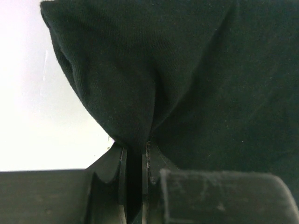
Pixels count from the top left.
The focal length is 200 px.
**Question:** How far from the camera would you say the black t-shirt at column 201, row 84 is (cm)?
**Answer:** About 16.1 cm

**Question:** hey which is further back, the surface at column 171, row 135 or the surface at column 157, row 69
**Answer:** The surface at column 171, row 135

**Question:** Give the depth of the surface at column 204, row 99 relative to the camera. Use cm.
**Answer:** About 16.5 cm

